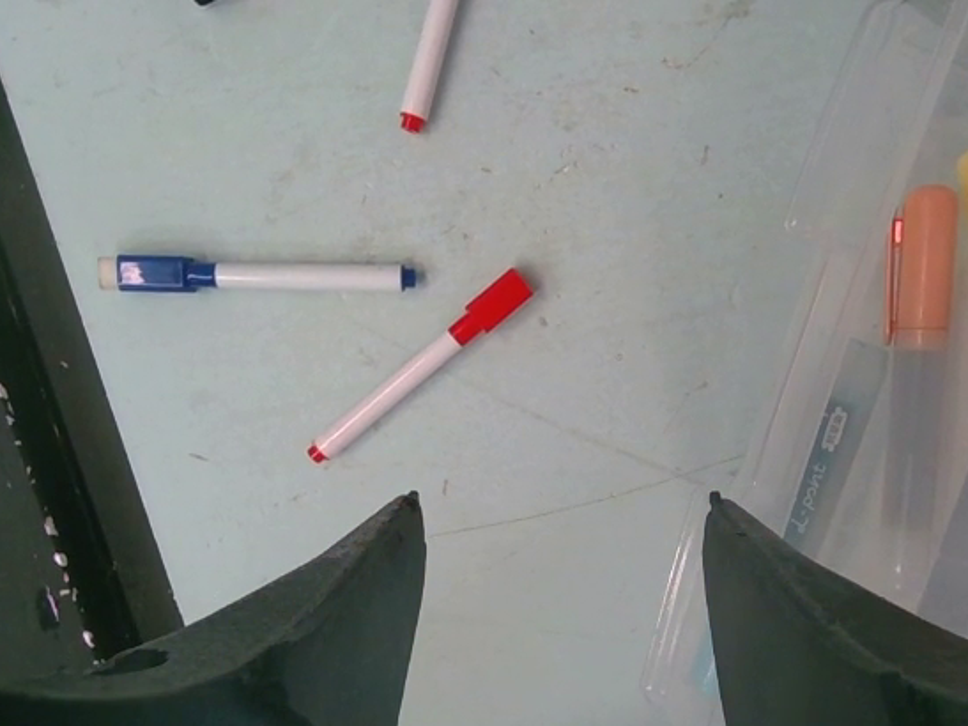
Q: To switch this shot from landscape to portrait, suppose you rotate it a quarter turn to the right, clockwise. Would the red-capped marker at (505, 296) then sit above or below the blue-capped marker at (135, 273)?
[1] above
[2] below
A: 2
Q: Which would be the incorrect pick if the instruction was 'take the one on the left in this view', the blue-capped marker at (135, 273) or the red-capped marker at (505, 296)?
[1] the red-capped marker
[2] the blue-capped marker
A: 1
